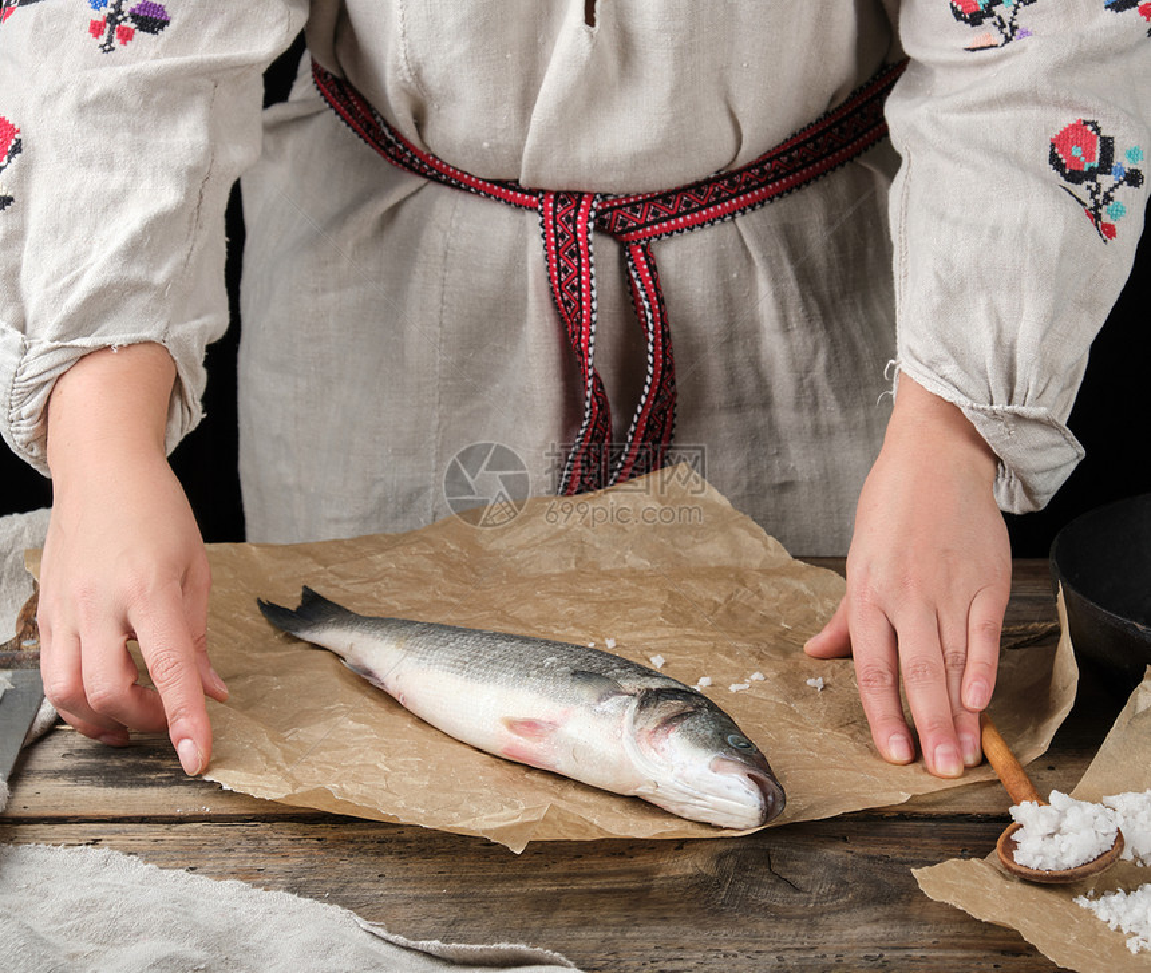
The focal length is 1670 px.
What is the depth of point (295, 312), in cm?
115.3
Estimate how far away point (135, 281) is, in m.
0.89
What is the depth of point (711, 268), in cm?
107.7
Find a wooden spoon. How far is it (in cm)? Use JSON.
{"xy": [1021, 795], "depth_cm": 79.2}
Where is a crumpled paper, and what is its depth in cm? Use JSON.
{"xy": [566, 594], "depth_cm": 102.6}
